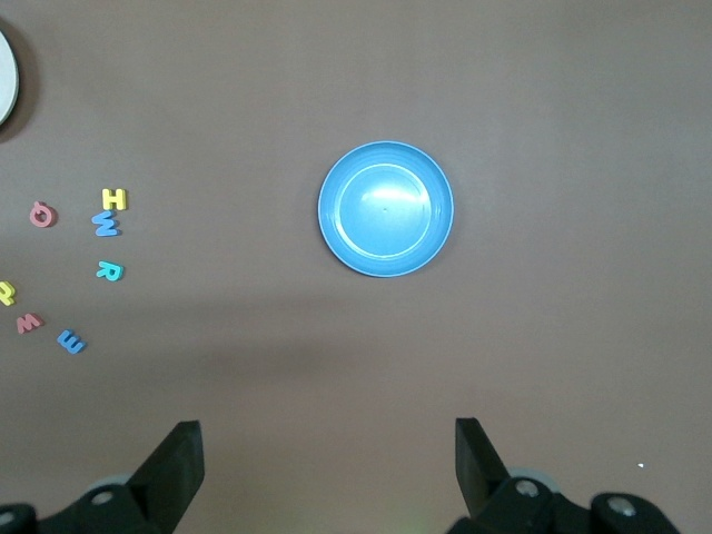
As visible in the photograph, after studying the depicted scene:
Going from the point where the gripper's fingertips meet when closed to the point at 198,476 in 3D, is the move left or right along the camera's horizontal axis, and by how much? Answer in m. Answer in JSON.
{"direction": "left", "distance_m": 0.046}

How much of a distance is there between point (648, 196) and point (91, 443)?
95.7 cm

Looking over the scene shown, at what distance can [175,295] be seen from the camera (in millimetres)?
665

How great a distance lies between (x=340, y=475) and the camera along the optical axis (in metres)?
0.69

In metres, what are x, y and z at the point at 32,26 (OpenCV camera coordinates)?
(-0.478, -0.356, 0.628)

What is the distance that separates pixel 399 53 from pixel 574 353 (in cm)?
53.1

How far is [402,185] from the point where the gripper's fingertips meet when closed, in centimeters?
51.9

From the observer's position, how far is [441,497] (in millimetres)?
695

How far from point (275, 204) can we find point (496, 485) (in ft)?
1.92

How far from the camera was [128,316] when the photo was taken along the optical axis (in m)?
0.67

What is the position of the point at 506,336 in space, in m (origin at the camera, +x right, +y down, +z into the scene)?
(0.232, 0.106, 0.670)

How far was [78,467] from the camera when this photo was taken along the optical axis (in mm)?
691

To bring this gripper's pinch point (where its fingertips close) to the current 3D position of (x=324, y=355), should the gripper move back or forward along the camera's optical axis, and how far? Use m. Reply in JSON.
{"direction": "forward", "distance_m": 0.510}

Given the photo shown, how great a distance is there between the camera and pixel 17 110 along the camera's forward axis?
63.9 cm

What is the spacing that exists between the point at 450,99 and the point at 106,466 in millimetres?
792

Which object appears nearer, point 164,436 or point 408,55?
point 408,55

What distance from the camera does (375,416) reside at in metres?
0.68

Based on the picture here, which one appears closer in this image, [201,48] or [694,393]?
[201,48]

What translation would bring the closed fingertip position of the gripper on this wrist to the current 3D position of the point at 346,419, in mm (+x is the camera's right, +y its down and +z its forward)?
(-8, 181, 519)

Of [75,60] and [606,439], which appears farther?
[606,439]

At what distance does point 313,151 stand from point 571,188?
39.4 centimetres

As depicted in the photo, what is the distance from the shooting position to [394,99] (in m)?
0.64

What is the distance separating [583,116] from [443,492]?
2.054ft

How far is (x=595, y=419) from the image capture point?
68.3 centimetres

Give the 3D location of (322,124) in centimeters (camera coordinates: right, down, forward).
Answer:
(-5.4, -21.6, 64.1)
